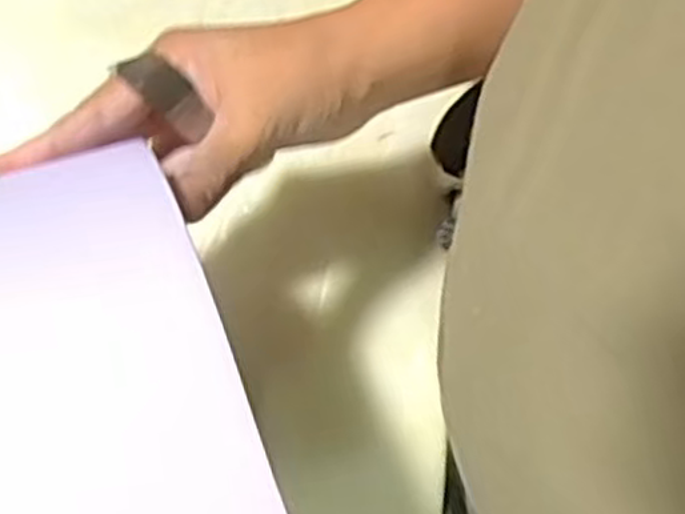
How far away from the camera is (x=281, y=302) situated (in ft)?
1.48

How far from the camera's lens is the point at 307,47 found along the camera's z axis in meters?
0.32

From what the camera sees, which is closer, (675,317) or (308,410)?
(675,317)

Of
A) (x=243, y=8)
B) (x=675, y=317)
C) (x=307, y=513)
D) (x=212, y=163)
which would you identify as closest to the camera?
(x=675, y=317)

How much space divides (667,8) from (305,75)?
0.16 metres

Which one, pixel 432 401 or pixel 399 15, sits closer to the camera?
pixel 399 15

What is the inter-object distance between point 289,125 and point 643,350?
165 millimetres

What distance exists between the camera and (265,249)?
454 mm

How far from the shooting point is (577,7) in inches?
8.37

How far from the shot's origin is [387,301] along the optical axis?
0.46m

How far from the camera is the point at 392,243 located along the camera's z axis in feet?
1.54

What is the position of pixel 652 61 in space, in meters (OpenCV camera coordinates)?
(0.061, -0.039, 0.182)

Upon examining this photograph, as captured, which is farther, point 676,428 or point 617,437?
point 617,437

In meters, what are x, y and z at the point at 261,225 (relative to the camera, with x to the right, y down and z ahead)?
(-0.041, -0.016, 0.454)

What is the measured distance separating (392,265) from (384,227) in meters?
0.02

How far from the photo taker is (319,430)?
439 mm

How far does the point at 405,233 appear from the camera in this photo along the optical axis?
0.47 meters

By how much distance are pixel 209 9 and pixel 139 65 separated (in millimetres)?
186

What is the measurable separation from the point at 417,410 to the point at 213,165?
190 millimetres

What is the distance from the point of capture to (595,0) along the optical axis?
206 millimetres

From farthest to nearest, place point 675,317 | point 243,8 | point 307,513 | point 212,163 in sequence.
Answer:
point 243,8, point 307,513, point 212,163, point 675,317

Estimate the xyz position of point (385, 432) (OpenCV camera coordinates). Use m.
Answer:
(0.020, 0.083, 0.442)
